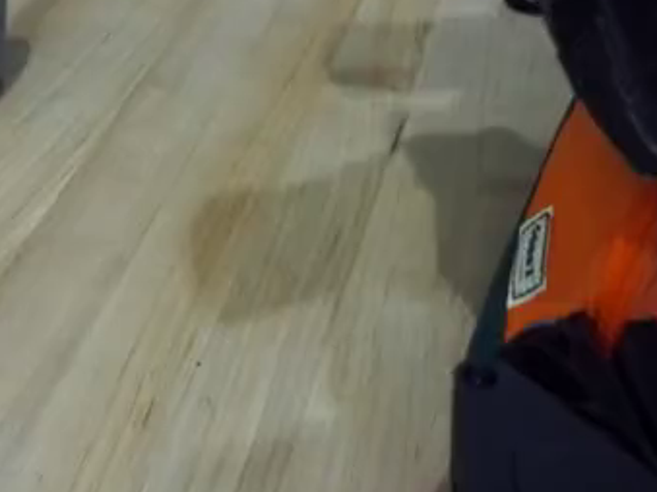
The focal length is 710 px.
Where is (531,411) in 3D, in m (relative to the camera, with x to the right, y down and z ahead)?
(0.042, 0.035, 0.142)

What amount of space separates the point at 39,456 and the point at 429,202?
0.606 ft

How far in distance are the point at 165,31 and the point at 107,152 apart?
3.83 inches

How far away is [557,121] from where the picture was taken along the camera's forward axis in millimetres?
358

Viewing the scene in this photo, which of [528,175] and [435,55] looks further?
[435,55]

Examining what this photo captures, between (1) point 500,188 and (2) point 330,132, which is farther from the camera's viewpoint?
(2) point 330,132

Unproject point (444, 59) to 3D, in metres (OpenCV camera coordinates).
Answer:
(0.065, -0.104, 0.395)

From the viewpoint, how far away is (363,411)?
0.260 metres

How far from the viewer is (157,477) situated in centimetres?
25.0

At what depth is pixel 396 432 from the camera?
0.833 feet

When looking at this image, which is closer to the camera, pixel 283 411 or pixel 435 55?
pixel 283 411

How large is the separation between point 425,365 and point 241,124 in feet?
0.533

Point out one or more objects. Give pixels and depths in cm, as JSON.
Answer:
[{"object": "orange fabric", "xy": [640, 256], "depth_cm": 18.5}]

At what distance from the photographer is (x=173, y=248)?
1.036 feet

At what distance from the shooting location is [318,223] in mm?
321

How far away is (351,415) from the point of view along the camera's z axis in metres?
0.260

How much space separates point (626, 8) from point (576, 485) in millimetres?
109

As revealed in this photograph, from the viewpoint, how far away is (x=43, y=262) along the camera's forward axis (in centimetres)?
31.4
